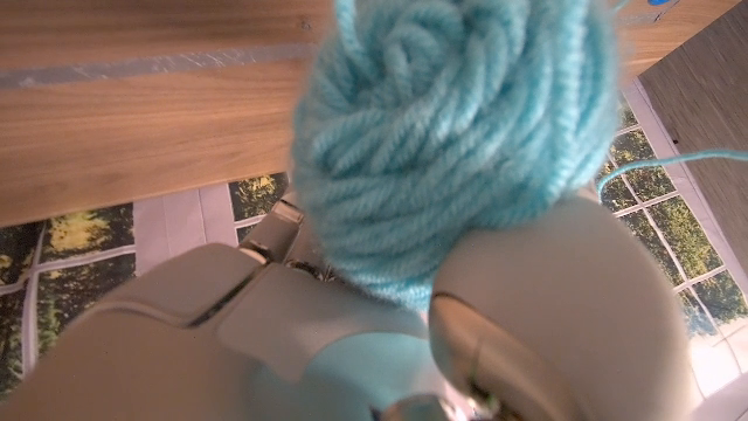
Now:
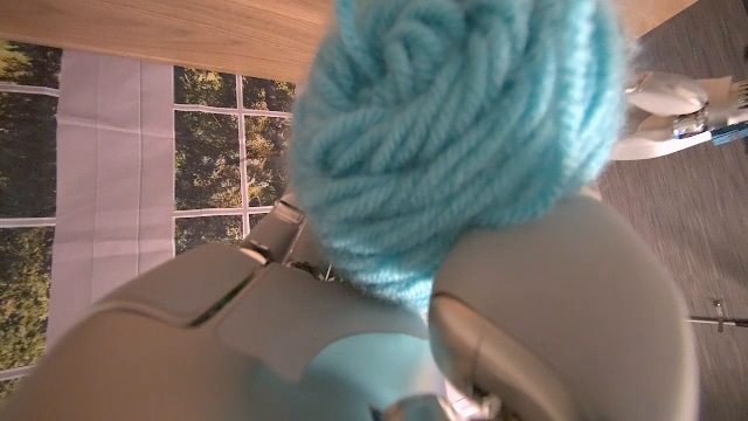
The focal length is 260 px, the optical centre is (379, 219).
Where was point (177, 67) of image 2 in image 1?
[231, 183]
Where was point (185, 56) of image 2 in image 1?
[237, 172]
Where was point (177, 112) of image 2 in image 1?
[239, 230]
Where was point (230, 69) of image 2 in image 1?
[280, 168]
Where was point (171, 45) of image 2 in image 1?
[224, 167]
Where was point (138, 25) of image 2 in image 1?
[192, 162]
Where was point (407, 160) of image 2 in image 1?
moved
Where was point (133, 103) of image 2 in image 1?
[199, 234]
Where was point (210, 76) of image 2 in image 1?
[263, 181]
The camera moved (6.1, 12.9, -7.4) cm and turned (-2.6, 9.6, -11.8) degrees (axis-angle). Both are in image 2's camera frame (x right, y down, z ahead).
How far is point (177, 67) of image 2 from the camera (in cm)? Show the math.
In image 1: (231, 183)
Lens distortion: small, but non-square pixels can throw off triangulation
Estimated depth ≈ 51.7 cm
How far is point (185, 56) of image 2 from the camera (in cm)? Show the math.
In image 1: (237, 172)
Lens distortion: small, but non-square pixels can throw off triangulation
Estimated depth ≈ 49.6 cm
